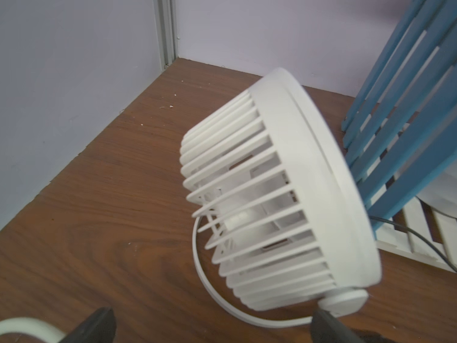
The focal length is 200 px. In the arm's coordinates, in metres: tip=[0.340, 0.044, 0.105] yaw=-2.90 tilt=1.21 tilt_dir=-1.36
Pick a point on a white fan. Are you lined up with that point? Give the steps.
White fan: at (274, 195)
Where the gripper would land if it went straight down: (201, 338)
Offset right in the image ~ 0.028 m
Offset up in the image ~ 0.037 m
Image right, in the arm's axes = (cos(yaw), sin(yaw)) = (cos(-2.90), sin(-2.90)) = (-0.971, -0.239)
Image up, in the arm's axes = (-sin(yaw), cos(yaw)) = (0.239, -0.971)
Move = offset right * image right + offset up * image up = 0.028 * (-0.971, -0.239) + 0.037 * (0.239, -0.971) = (-0.018, -0.043) m
New position = tip + move = (0.340, 0.044) + (-0.018, -0.043) = (0.322, 0.001) m
Distance to move = sqrt((-0.018)**2 + (-0.043)**2) = 0.047 m
Lined up (within 0.02 m)? 0.047 >= 0.02, so no
